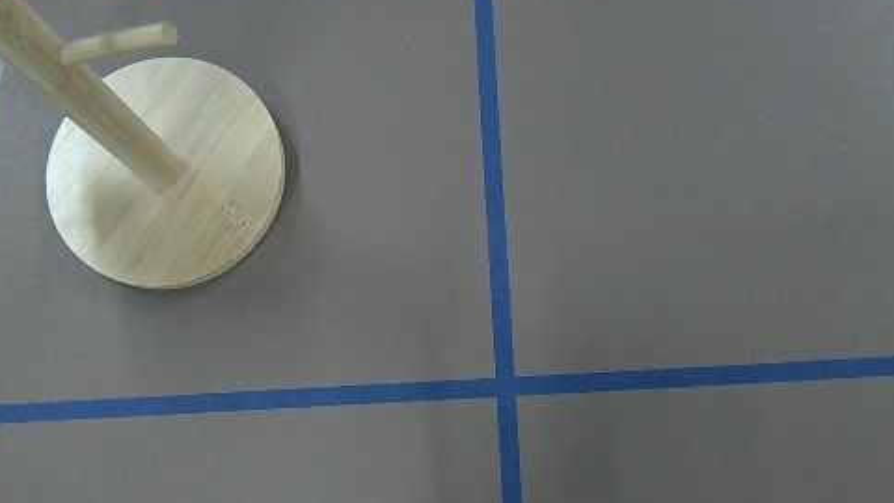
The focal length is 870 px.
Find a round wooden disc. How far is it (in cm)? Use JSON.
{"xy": [181, 235], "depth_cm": 45.2}
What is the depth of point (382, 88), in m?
0.474
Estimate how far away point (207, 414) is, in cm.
45.1
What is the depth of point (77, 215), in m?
0.456
